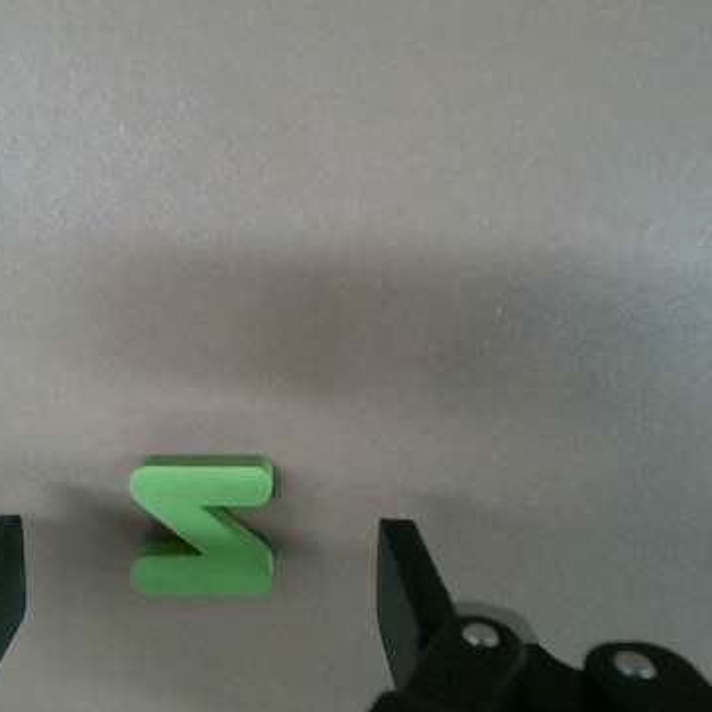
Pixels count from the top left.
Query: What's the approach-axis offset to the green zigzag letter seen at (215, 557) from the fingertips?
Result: 8 mm.
